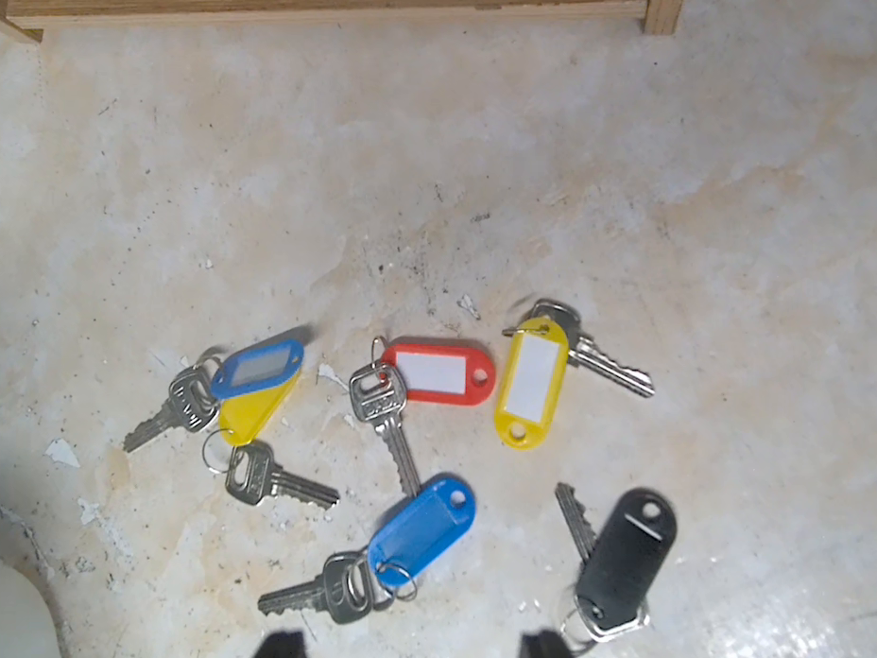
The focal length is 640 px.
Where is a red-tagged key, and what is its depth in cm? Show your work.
Pixel: (449, 372)
Opposite edges: (397, 369), (496, 376)
Size in the image = √((496 - 397)² + (376 - 369)²) = 99 px
Actual size ≈ 4.0 cm
Distance = focal length × actual size / size in the image = 640 × 4.0 / 99 = 25.9 cm
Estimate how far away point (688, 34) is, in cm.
25.0
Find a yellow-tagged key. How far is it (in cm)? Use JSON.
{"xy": [537, 353], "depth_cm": 24.7}
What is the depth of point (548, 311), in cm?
25.3
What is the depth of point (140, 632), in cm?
29.0
